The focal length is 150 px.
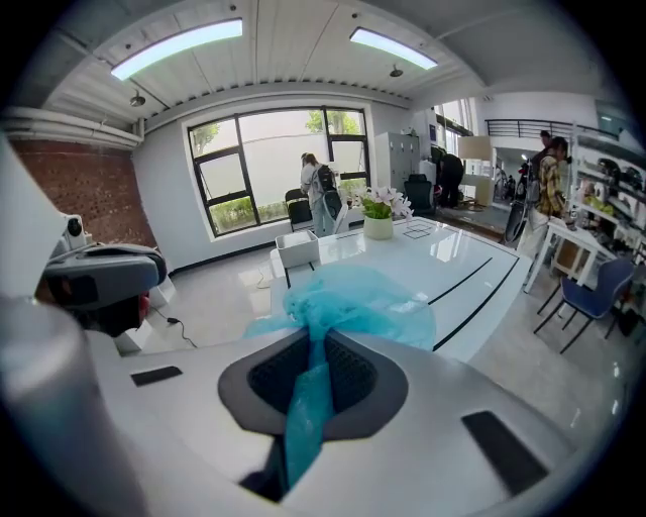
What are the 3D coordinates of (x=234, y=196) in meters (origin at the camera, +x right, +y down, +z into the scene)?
(-1.637, -1.082, 2.626)

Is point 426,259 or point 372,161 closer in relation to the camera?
point 426,259

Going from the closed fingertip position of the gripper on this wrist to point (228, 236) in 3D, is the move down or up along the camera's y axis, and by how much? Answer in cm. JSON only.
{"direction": "up", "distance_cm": 35.0}

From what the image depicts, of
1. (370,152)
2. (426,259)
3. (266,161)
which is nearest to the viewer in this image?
(426,259)

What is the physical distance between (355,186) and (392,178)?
90.5cm

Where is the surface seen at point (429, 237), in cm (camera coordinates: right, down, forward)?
(42.9, -5.8, 52.1)

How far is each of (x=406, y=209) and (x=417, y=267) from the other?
0.241m

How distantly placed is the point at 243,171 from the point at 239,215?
86.3 centimetres

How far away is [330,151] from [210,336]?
3547 mm

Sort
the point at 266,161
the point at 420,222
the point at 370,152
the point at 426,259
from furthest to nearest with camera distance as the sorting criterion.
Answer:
the point at 370,152
the point at 266,161
the point at 420,222
the point at 426,259

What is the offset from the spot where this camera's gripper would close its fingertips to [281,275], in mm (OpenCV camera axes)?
(-107, 14, 333)

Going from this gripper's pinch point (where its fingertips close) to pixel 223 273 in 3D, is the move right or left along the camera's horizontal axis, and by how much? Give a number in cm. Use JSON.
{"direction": "left", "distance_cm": 156.0}

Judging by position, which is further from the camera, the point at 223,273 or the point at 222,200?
the point at 222,200

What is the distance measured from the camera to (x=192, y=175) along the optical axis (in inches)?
80.47

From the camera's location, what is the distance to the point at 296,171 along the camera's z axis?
280.9 cm

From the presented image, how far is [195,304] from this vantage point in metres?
1.605

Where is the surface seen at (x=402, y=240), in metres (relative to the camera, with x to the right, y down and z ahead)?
(0.308, -0.044, 0.529)

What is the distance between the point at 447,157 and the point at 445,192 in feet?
2.734

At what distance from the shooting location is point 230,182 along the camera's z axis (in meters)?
2.513

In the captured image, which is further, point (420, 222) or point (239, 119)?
point (239, 119)

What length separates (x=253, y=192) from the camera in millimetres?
2700

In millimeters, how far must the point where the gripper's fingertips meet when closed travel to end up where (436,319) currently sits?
259

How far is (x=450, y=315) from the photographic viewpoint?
22.2 centimetres

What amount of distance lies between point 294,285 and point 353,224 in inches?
123.60

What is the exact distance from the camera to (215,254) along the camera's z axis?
8.566ft

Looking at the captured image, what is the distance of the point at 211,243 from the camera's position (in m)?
2.516

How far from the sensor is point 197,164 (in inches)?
84.22
